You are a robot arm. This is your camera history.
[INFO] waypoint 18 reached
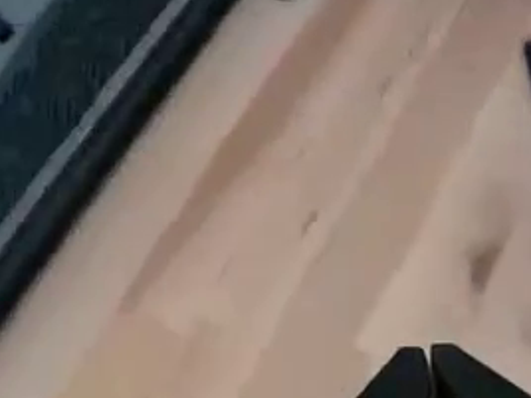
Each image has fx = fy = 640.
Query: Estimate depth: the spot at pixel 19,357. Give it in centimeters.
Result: approximately 36.7 centimetres
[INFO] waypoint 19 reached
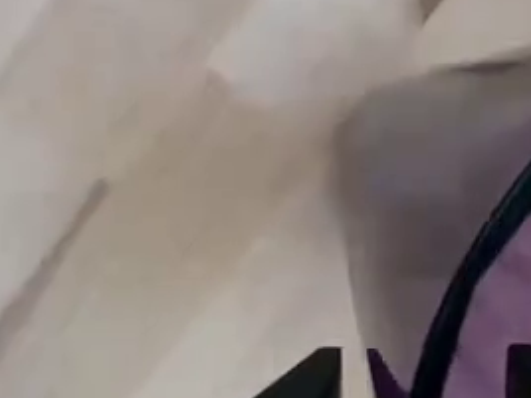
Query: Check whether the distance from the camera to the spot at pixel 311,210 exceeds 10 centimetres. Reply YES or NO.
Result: YES
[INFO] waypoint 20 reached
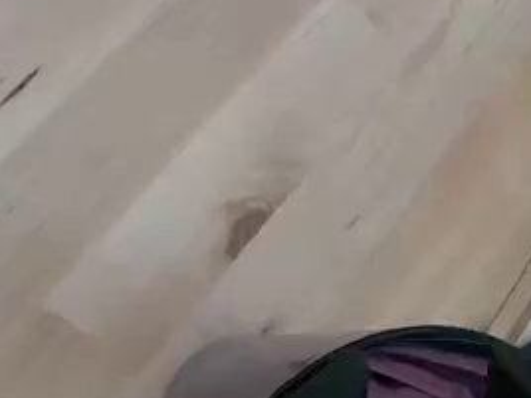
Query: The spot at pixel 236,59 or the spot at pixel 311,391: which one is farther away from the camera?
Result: the spot at pixel 236,59
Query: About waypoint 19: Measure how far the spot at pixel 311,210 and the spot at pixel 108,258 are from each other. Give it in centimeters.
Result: approximately 6.5 centimetres
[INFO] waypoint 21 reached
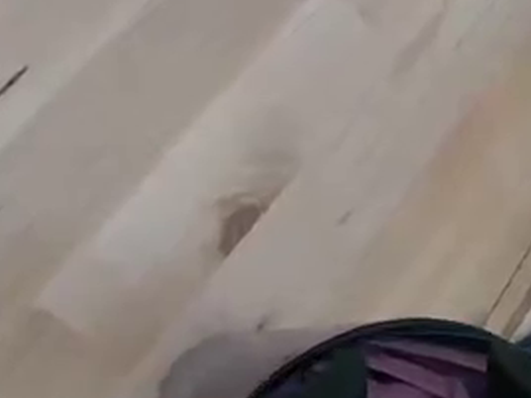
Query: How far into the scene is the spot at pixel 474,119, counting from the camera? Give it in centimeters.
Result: approximately 30.5 centimetres
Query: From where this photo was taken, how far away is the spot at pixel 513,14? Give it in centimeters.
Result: approximately 31.8 centimetres
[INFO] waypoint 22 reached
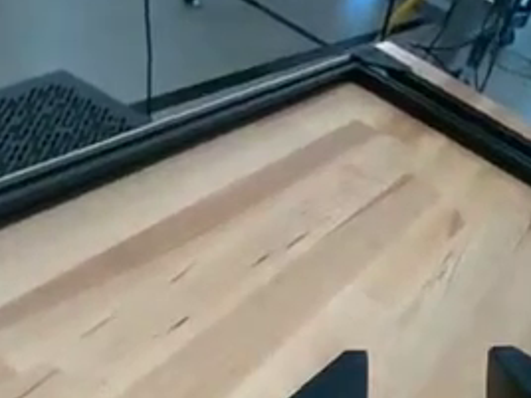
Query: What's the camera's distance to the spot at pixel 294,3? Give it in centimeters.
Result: approximately 352.0 centimetres
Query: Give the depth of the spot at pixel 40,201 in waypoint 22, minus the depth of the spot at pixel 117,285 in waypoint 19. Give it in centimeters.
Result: 25.2 centimetres
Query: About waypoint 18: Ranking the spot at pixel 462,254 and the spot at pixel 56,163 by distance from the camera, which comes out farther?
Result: the spot at pixel 56,163
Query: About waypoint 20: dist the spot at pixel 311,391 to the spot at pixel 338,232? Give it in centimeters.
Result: approximately 19.9 centimetres
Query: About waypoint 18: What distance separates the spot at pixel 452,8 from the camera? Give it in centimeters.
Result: approximately 39.8 centimetres
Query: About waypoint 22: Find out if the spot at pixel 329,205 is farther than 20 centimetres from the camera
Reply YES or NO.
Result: YES
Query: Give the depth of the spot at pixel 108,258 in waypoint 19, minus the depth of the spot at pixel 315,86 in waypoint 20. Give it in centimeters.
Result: -8.0 centimetres
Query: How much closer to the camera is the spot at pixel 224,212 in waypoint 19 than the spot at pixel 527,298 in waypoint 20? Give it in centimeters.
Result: 9.3 centimetres
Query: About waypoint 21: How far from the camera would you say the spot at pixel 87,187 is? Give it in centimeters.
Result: approximately 25.7 centimetres
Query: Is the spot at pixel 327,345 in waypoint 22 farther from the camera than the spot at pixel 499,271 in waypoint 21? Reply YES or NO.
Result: YES
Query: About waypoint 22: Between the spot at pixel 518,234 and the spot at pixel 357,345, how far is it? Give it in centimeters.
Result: approximately 26.4 centimetres
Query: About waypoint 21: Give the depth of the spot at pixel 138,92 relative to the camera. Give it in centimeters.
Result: approximately 26.6 centimetres
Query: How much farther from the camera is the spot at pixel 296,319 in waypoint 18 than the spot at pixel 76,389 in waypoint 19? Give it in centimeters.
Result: 12.2 centimetres
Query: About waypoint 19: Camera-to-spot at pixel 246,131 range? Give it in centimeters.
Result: approximately 20.6 centimetres
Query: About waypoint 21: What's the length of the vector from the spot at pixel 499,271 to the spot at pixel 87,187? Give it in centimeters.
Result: approximately 18.8 centimetres
